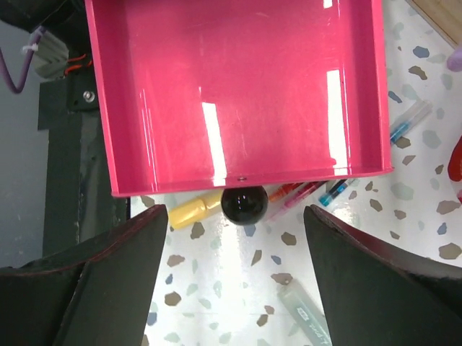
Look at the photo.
**How far sideways must you move the gripper to be aligned with the pink tray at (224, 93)? I need it in centimetres.**
left: 0.8 centimeters

**Would moving the gripper 20 centimeters in its pointing direction leave it still before the pink tray? Answer yes or no.**
no

